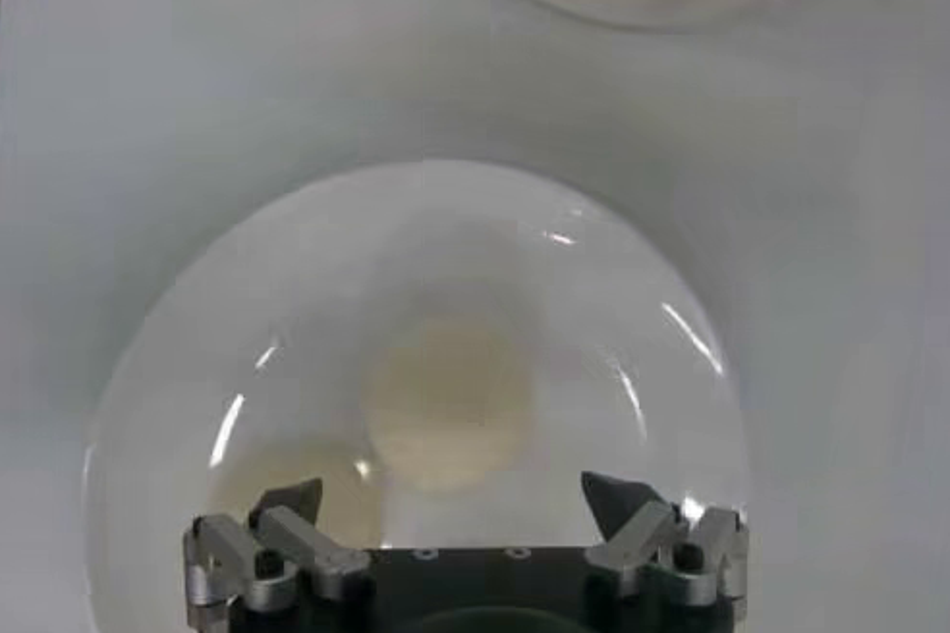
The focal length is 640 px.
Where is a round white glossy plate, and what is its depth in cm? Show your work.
Location: (192, 402)
Edges: (84, 492), (689, 291)
Size in pixels = √((689 - 84)² + (492 - 291)²) = 638 px
Physical size ≈ 28.8 cm
Depth = focal length × physical size / size in pixels = 640 × 28.8 / 638 = 28.9 cm
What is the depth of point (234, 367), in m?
0.280
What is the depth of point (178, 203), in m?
0.281
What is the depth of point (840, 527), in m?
0.362
